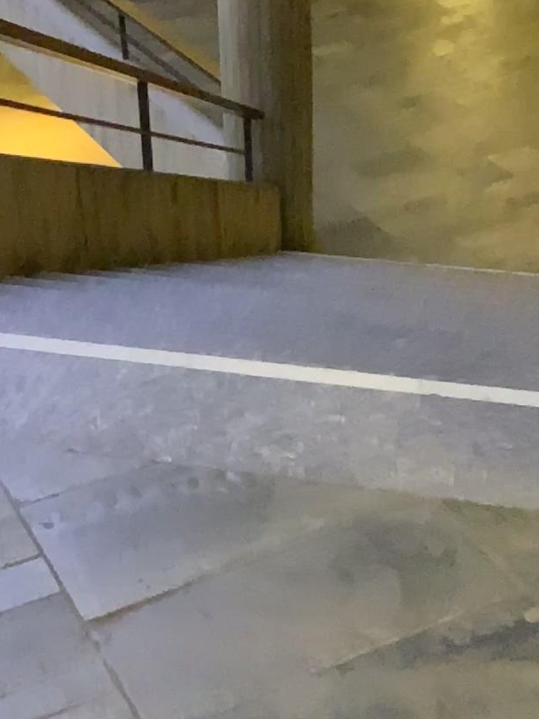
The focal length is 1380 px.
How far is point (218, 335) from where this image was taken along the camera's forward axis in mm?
3001

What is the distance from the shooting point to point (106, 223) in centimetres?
469

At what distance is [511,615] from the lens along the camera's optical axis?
197 cm

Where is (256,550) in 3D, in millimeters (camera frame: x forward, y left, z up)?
(2102, 19, -289)

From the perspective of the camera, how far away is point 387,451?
90.1 inches

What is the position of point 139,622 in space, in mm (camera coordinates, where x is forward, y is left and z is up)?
(1971, 185, -373)

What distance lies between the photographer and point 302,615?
1.98 m

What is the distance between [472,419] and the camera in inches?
92.7

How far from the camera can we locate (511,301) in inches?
150

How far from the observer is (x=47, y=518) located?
2171mm

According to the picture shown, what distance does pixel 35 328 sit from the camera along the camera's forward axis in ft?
9.36
